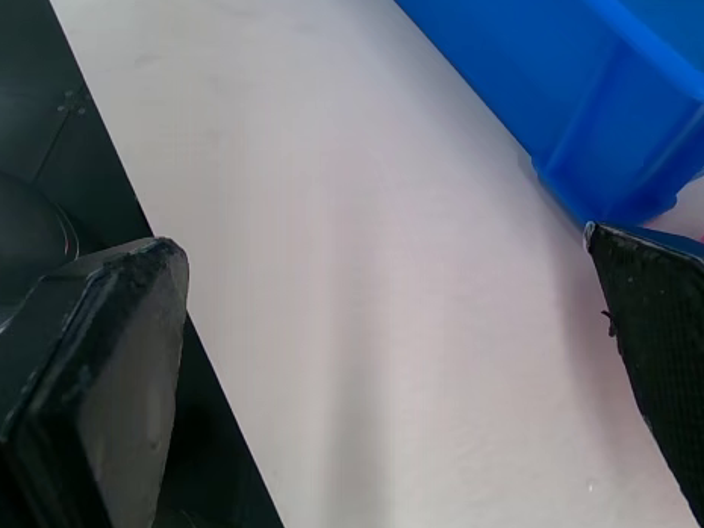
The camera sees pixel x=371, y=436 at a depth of 0.209 meters.
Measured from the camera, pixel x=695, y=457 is 0.072 meters away.
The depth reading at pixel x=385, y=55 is 0.311 meters.
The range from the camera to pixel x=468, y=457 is 0.207 meters.
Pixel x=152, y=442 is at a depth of 0.076 meters.
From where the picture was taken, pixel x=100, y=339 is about 0.064 meters away.
